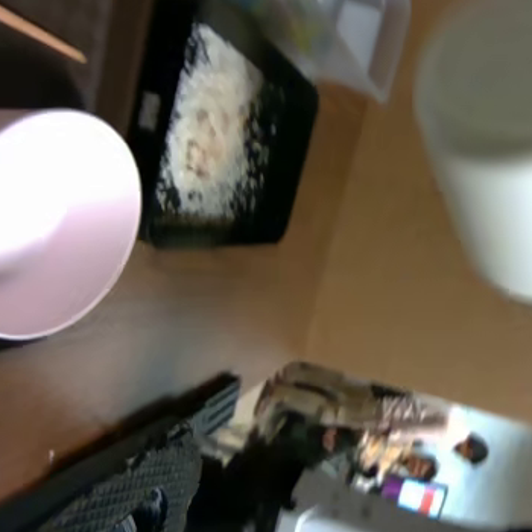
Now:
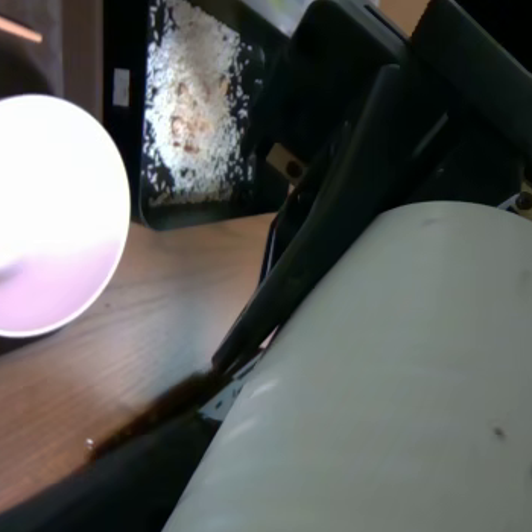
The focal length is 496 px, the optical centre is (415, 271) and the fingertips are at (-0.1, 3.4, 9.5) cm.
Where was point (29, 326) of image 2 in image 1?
[20, 329]
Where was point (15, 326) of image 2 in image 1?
[6, 327]
